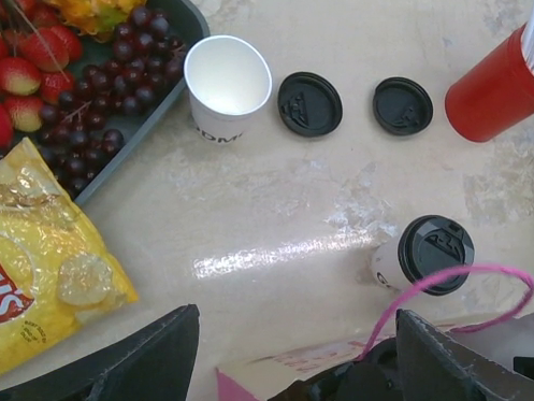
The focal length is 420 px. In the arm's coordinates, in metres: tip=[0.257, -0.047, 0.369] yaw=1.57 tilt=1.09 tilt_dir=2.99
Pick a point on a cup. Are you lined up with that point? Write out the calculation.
Cup: pixel (229, 82)
Where the gripper would land, going straight down: (216, 332)
Gap right in the picture ~ -0.010 m, ignoring height (the point only appears right of the landing spot because of the viewpoint)
Gap up in the picture ~ 0.251 m
Picture right, in the arm's axes = (cos(yaw), sin(yaw)) = (cos(1.57), sin(1.57)) = (0.001, 1.000)
Picture up, in the arm's axes = (-sin(yaw), cos(yaw)) = (-1.000, 0.001)
Move = gap right * picture right + gap up * picture up = -0.010 * (0.001, 1.000) + 0.251 * (-1.000, 0.001) = (-0.251, -0.010) m
New position = tip + move = (0.257, -0.047) + (-0.251, -0.010) = (0.006, -0.057) m
Distance to move = sqrt((-0.251)**2 + (-0.010)**2) = 0.251 m
Lined up (within 0.02 m)? 0.251 >= 0.02, so no
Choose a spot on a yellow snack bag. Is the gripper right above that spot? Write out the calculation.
Yellow snack bag: pixel (45, 275)
Where the gripper would land, going straight down: (216, 332)
Gap right in the picture ~ -0.157 m
Gap up in the picture ~ 0.046 m
Picture right, in the arm's axes = (cos(yaw), sin(yaw)) = (cos(1.57), sin(1.57)) = (0.001, 1.000)
Picture up, in the arm's axes = (-sin(yaw), cos(yaw)) = (-1.000, 0.001)
Move = gap right * picture right + gap up * picture up = -0.157 * (0.001, 1.000) + 0.046 * (-1.000, 0.001) = (-0.046, -0.157) m
New position = tip + move = (0.257, -0.047) + (-0.046, -0.157) = (0.211, -0.204) m
Distance to move = sqrt((-0.046)**2 + (-0.157)**2) = 0.164 m
Lined up (within 0.02 m)? 0.164 >= 0.02, so no
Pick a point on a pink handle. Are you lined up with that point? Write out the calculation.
Pink handle: pixel (438, 277)
Where the gripper would land, going straight down: (216, 332)
Gap right in the picture ~ 0.218 m
Gap up in the picture ~ 0.057 m
Picture right, in the arm's axes = (cos(yaw), sin(yaw)) = (cos(1.57), sin(1.57)) = (0.001, 1.000)
Picture up, in the arm's axes = (-sin(yaw), cos(yaw)) = (-1.000, 0.001)
Move = gap right * picture right + gap up * picture up = 0.218 * (0.001, 1.000) + 0.057 * (-1.000, 0.001) = (-0.057, 0.218) m
New position = tip + move = (0.257, -0.047) + (-0.057, 0.218) = (0.200, 0.171) m
Distance to move = sqrt((-0.057)**2 + 0.218**2) = 0.225 m
Lined up (within 0.02 m)? 0.225 >= 0.02, so no
